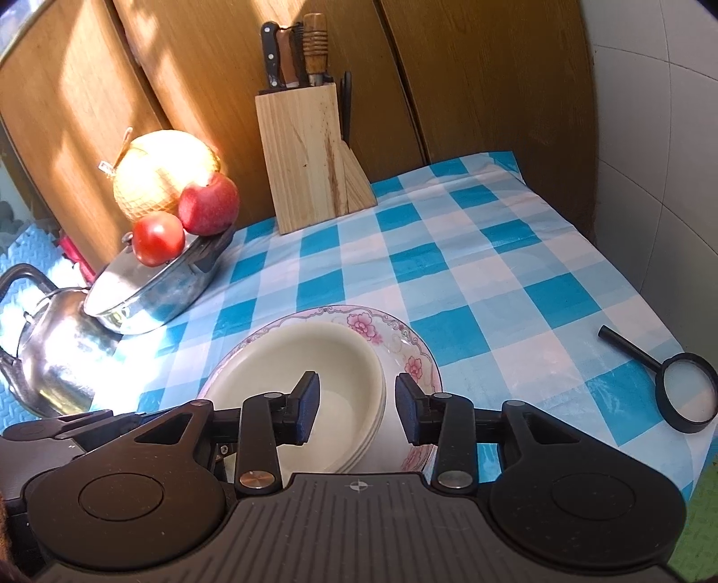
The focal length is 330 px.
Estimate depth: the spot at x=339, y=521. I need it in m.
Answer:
About 0.046 m from the camera.
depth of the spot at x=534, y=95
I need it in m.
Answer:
I'd say 0.441 m.
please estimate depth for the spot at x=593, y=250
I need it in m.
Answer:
The depth is 0.287 m.
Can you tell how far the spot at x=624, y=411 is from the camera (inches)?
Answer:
6.6 in from the camera.
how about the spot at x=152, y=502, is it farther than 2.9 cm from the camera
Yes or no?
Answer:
Yes.
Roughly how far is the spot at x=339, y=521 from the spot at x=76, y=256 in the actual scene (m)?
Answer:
Looks like 0.964 m.
